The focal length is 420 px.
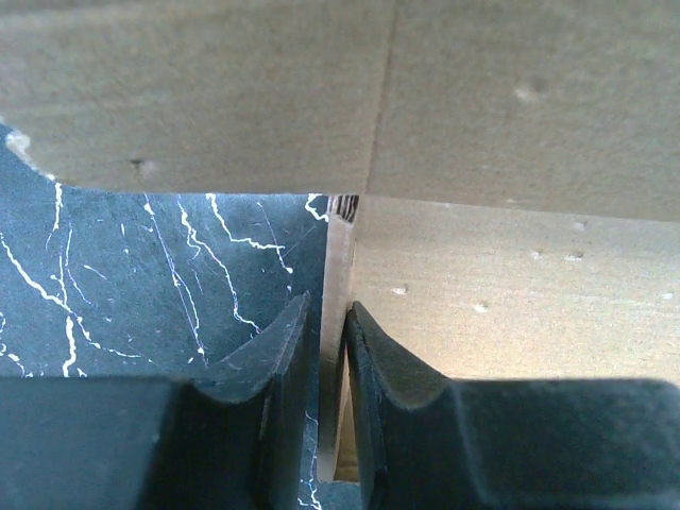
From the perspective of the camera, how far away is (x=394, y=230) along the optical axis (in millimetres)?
155

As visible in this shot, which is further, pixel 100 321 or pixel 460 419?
pixel 100 321

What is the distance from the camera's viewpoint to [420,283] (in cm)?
16.5

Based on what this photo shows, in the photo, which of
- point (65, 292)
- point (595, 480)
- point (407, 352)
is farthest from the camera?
point (65, 292)

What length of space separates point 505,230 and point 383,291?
5.3cm

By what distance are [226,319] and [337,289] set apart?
62 mm

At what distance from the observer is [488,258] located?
166 millimetres

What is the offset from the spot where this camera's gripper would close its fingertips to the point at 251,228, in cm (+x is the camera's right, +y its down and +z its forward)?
(-3.0, -3.0, 1.5)

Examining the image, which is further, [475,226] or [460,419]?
[475,226]

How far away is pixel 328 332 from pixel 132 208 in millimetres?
93

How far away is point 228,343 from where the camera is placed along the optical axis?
0.17m

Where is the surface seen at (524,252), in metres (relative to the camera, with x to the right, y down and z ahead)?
(0.076, -0.002, 0.165)

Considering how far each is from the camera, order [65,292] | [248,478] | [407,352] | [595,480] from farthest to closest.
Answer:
[65,292] → [407,352] → [248,478] → [595,480]

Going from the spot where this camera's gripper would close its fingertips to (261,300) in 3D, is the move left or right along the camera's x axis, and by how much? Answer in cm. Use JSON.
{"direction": "left", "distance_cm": 2.6}

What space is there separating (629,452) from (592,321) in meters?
0.16

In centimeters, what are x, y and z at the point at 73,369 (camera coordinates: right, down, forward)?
(-10.1, 4.4, 16.1)

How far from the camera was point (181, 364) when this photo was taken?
6.49 inches

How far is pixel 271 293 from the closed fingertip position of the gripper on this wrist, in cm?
2.9

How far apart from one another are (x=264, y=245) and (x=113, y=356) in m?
0.07

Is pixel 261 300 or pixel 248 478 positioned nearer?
pixel 248 478

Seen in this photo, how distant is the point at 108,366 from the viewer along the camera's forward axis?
0.532ft

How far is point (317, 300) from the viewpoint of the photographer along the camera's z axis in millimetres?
169

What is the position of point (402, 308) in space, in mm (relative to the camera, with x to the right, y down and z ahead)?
(28, 20, 165)

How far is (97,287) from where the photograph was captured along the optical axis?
160 millimetres

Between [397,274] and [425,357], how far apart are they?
1.39 inches

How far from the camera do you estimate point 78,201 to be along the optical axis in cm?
15.7

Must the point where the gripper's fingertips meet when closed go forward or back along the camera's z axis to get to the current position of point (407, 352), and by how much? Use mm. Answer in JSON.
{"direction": "back", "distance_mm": 56}
